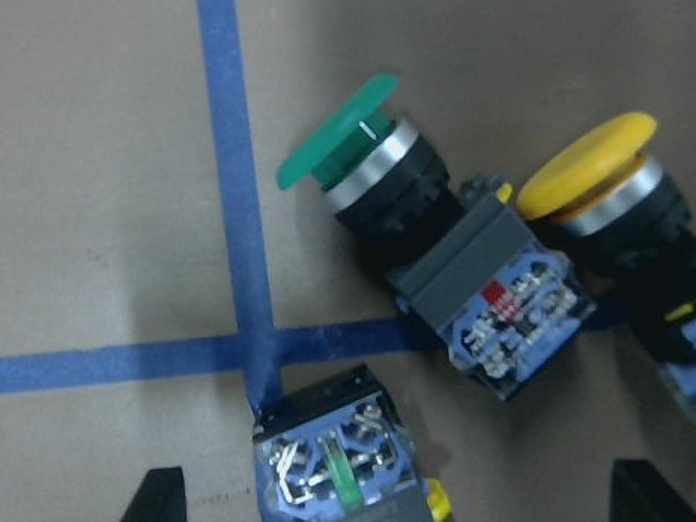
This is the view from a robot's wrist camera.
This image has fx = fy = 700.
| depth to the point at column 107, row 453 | 193 mm |
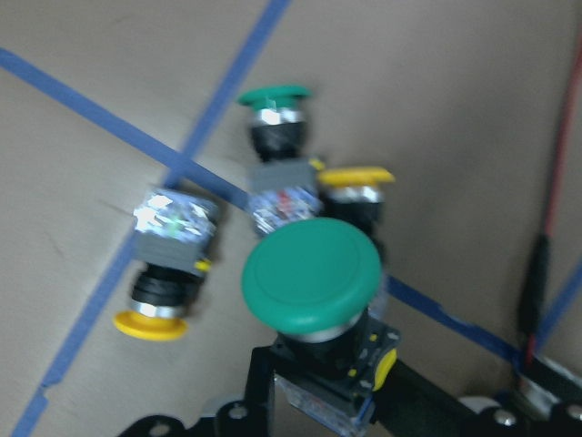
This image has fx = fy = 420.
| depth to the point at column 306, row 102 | 239 mm |
